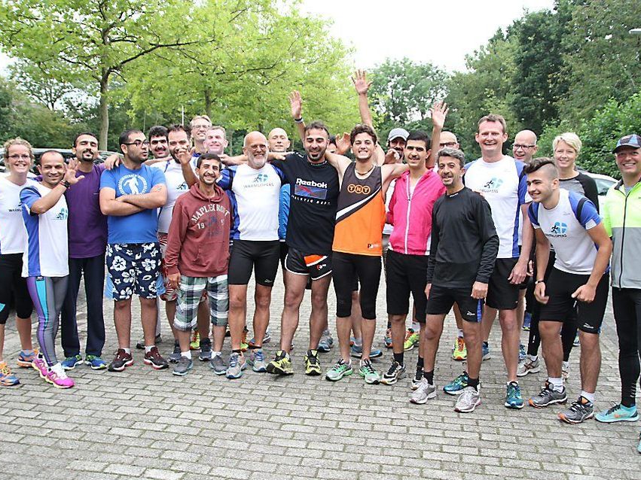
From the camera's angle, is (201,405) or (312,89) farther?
(312,89)

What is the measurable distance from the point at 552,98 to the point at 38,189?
4258 cm

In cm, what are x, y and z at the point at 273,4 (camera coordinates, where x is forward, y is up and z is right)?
(2526, 971, -196)

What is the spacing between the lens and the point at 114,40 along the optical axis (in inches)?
615

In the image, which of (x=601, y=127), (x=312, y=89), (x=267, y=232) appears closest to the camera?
(x=267, y=232)

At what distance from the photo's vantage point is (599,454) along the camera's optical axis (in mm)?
3969

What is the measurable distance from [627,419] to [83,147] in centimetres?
492

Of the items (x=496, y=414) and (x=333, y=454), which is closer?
(x=333, y=454)

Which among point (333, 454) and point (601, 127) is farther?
point (601, 127)

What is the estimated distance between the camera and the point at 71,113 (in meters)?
46.4

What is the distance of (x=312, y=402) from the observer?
4.86 m

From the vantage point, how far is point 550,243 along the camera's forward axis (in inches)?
194

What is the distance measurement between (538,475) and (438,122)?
288cm

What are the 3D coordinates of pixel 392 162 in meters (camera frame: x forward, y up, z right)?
(5.70, 0.72, 0.67)

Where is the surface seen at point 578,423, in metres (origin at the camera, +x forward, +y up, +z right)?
(4.50, -1.35, 1.89)

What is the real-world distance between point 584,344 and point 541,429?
2.41 ft

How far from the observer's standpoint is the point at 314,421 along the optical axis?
176 inches

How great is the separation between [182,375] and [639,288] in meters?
3.73

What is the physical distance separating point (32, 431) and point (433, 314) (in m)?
3.05

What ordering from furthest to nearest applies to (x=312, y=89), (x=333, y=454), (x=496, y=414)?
(x=312, y=89)
(x=496, y=414)
(x=333, y=454)

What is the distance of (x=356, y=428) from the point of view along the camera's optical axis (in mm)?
4341

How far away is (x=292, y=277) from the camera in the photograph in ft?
18.2

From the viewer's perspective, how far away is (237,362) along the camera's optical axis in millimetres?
5458
